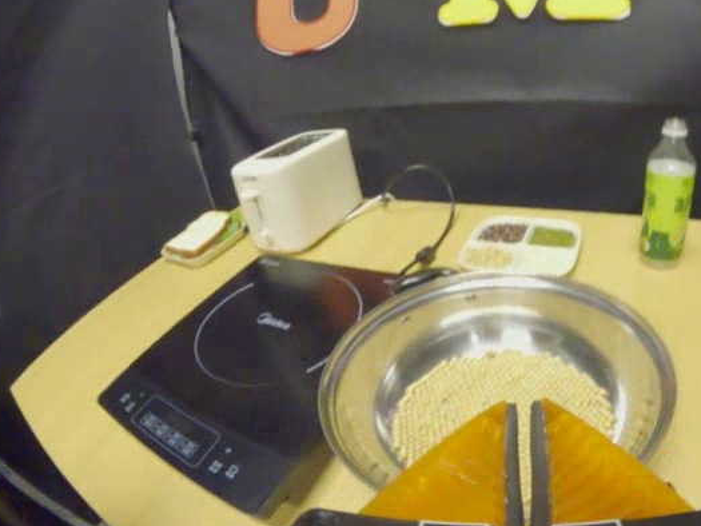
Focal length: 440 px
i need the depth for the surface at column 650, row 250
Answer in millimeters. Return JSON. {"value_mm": 438}
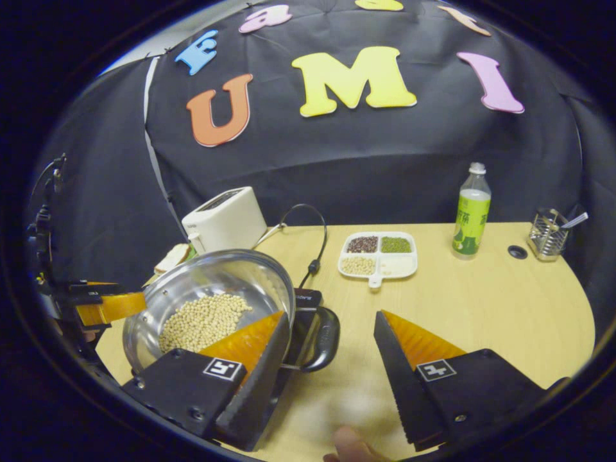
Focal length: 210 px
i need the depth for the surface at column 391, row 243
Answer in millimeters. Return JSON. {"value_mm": 425}
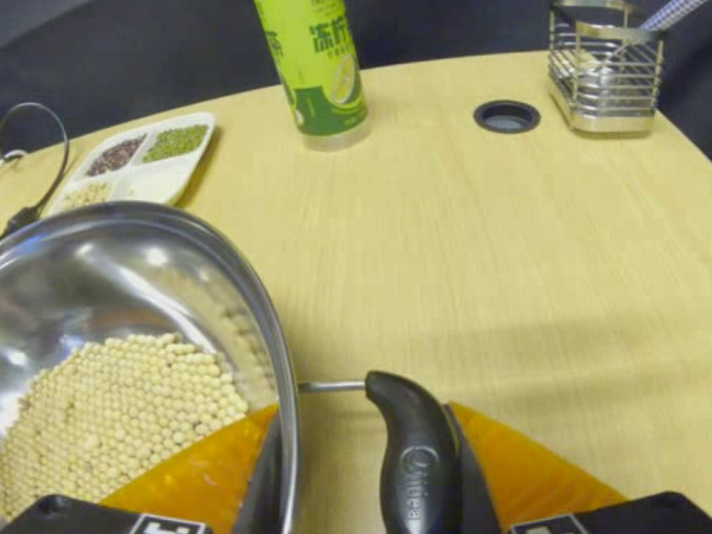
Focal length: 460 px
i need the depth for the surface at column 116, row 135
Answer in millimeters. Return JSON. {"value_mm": 425}
